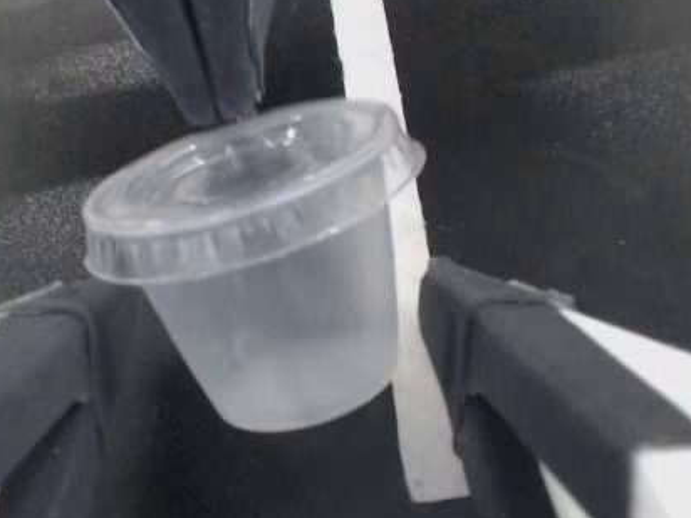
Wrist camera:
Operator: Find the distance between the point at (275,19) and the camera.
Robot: 18.9 cm
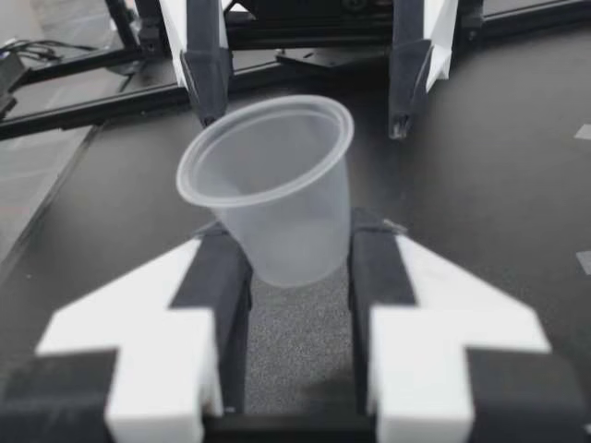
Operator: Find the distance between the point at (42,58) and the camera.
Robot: 85.2 cm
